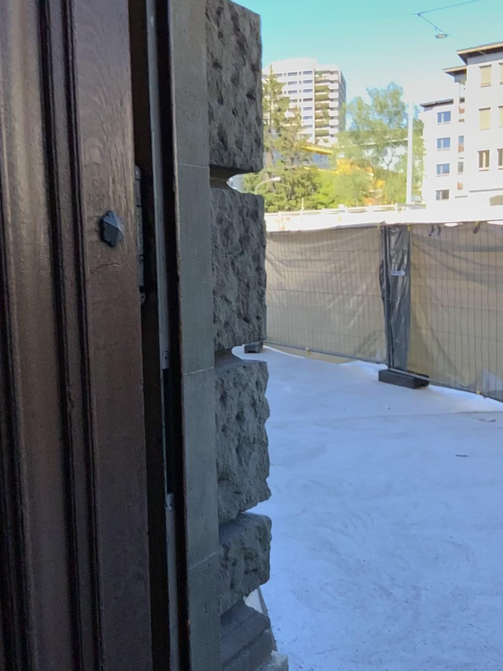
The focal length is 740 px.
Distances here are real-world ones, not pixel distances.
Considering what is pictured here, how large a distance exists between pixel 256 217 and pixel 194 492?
0.85m

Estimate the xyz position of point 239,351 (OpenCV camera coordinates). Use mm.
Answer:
(-37, 47, 2144)

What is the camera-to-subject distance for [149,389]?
1412mm

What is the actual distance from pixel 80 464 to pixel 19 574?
0.21 meters

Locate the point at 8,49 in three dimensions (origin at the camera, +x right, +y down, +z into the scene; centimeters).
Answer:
(-34, -41, 105)

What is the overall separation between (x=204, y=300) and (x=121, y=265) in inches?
24.7

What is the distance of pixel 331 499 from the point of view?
4.67 meters

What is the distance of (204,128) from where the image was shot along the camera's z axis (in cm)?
196

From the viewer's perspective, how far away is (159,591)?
1.49 meters

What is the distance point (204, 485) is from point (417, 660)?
1272 millimetres

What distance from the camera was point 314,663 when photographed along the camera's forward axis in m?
2.57

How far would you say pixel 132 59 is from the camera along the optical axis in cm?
130

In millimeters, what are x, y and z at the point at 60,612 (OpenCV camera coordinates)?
(-319, 462, 1210)

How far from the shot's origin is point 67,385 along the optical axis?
1.22 m

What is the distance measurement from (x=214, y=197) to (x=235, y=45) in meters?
0.42

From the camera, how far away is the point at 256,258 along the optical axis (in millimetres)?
2208

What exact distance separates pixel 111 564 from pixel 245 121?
50.4 inches

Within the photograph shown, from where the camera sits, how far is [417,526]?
4104 millimetres
